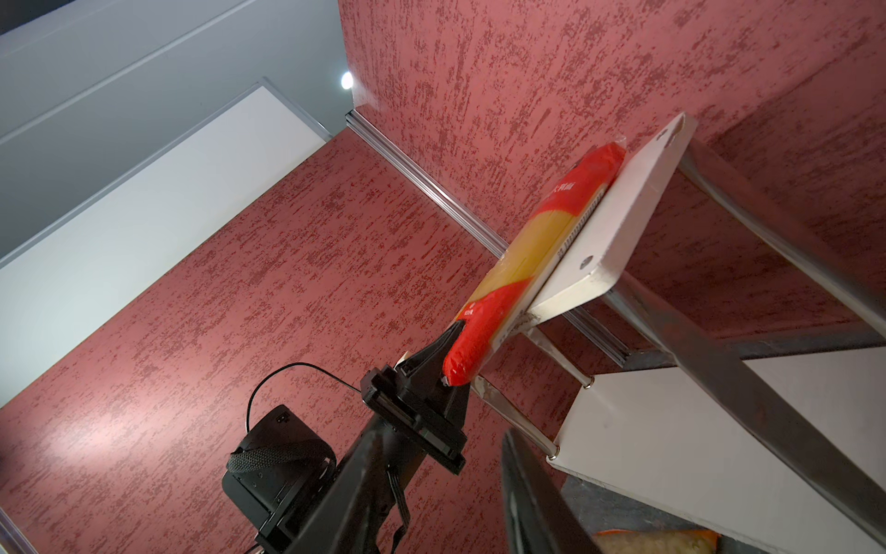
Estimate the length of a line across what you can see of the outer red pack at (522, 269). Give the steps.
Real size ≈ 29.0 cm
Edge pixels: (444, 377), (616, 142)
Apparent size = √((616 - 444)² + (377 - 142)²) = 291 px
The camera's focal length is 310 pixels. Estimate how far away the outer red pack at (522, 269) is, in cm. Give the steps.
Distance = focal length · real size / apparent size = 310 · 29.0 / 291 = 30.9 cm
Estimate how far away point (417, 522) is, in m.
0.631
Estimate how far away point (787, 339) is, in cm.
46.1
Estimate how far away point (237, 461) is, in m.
0.245
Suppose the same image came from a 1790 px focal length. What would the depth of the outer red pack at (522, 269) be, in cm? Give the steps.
Distance = focal length · real size / apparent size = 1790 · 29.0 / 291 = 178.4 cm
